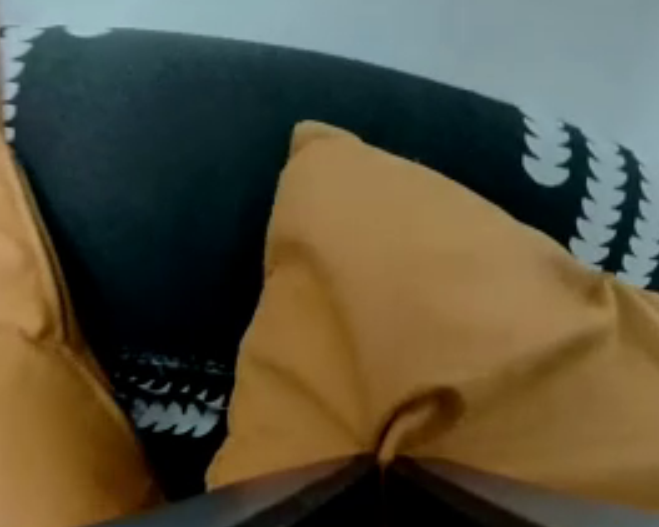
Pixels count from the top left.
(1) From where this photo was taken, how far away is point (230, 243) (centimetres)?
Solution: around 30.5 centimetres
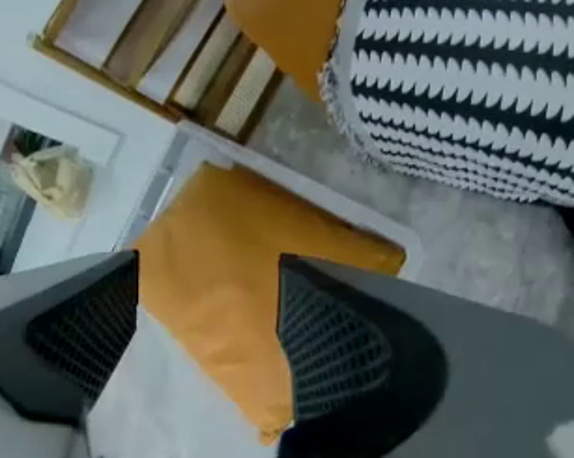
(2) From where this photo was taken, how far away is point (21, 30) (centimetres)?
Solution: around 40.5 centimetres
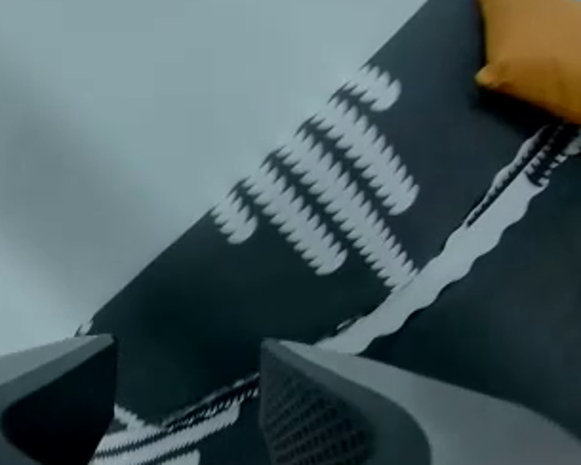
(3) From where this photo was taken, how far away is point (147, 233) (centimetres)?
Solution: around 43.8 centimetres
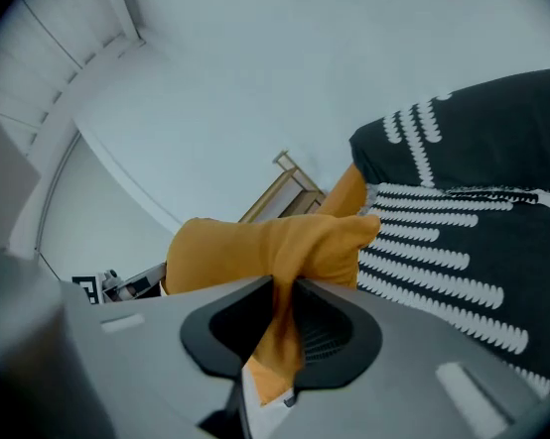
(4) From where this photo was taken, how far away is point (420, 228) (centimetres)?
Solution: around 34.4 centimetres
